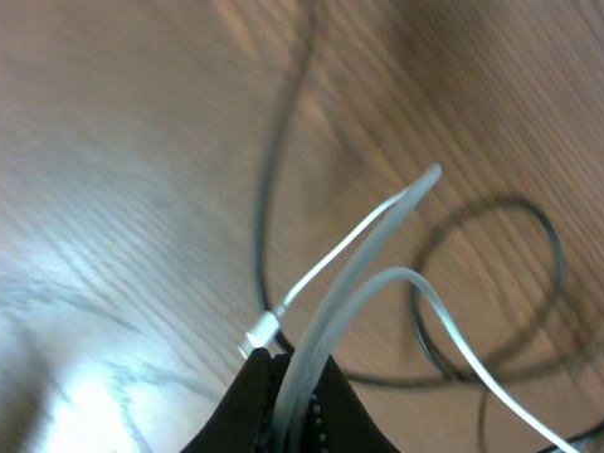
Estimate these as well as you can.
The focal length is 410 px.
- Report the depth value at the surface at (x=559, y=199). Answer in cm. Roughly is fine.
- About 31 cm.
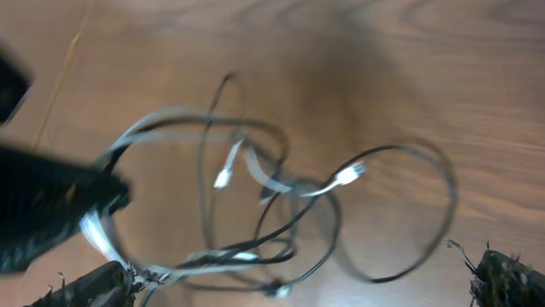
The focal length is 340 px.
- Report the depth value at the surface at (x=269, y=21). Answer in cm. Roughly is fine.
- About 58 cm.
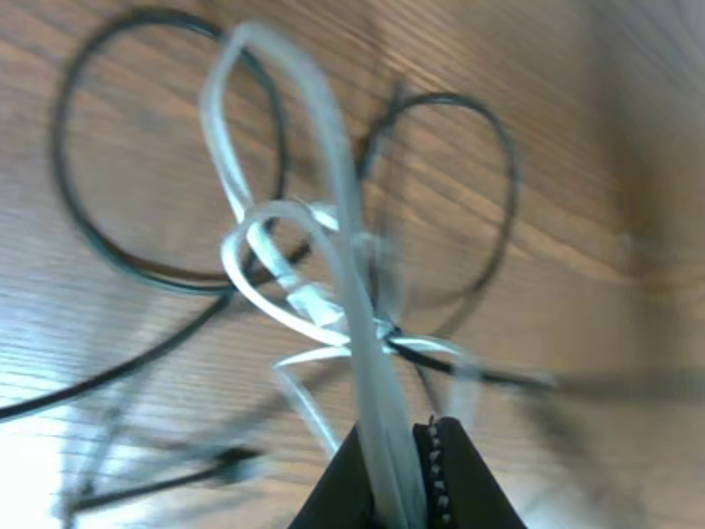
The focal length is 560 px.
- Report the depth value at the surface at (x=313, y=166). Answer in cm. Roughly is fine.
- About 31 cm.
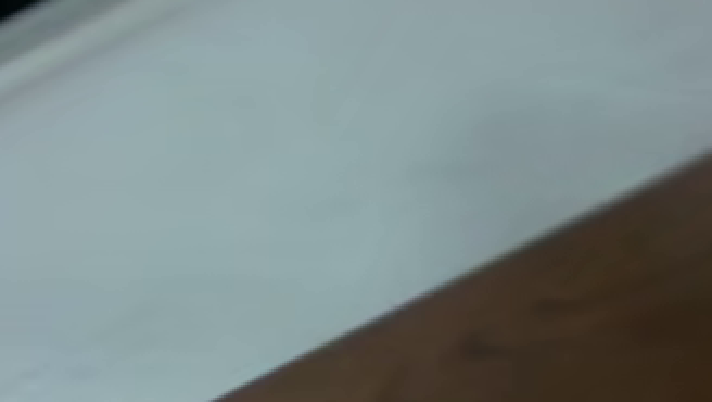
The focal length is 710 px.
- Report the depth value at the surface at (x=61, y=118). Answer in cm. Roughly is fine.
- About 51 cm.
